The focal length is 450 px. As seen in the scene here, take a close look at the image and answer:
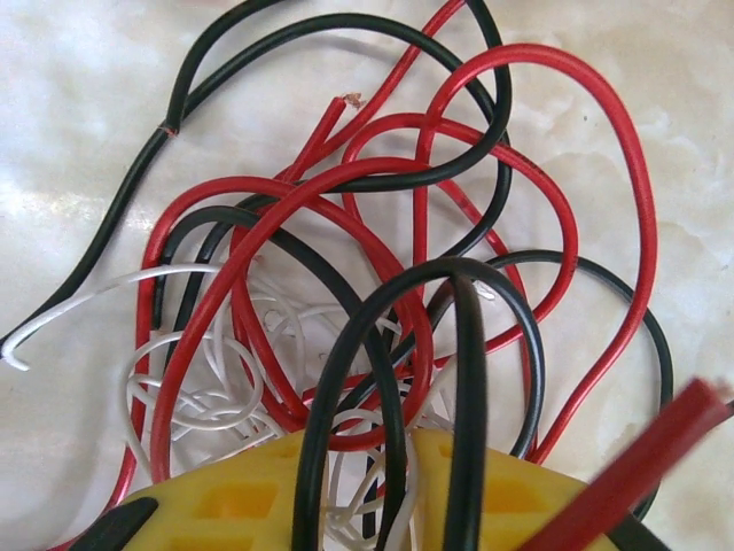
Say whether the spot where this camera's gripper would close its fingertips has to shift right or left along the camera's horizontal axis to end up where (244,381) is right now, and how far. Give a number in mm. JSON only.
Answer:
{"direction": "left", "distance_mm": 32}

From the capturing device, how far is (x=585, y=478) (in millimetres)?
141

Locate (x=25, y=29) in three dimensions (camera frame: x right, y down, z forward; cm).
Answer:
(-7.9, -5.8, 10.3)

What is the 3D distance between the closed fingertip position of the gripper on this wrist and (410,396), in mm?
18

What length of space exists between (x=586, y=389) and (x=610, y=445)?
0.024 meters

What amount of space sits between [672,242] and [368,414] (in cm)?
10.8

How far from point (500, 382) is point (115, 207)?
0.113 metres

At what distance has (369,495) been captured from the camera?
4.81 inches

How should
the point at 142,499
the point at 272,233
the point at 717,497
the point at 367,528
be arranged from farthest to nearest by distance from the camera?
the point at 717,497 > the point at 367,528 > the point at 272,233 > the point at 142,499

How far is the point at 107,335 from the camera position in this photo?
112 mm

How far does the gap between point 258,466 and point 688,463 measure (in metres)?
0.148

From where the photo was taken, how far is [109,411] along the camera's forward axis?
0.375ft

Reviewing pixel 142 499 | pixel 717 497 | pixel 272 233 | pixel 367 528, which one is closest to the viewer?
pixel 142 499

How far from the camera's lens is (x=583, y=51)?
12.7cm

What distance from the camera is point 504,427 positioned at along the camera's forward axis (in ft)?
0.440

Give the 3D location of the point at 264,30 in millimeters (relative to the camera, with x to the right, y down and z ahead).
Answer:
(-26, -62, 112)

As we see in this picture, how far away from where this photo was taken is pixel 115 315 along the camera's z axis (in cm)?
11.2

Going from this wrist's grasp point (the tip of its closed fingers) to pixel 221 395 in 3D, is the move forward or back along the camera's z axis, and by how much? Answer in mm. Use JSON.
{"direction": "forward", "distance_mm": 21}

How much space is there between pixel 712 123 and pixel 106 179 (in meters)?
0.173

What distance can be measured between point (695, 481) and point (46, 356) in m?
0.198

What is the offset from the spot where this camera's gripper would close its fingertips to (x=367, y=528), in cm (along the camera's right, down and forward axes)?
(-0.1, 3.1, 2.7)

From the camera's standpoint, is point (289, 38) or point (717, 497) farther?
point (717, 497)

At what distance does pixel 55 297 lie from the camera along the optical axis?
10.8 cm

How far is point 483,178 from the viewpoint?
4.93 inches

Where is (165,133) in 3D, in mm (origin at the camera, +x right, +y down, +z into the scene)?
(-49, -35, 108)

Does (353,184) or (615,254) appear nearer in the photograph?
(353,184)

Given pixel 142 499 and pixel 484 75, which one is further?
pixel 484 75
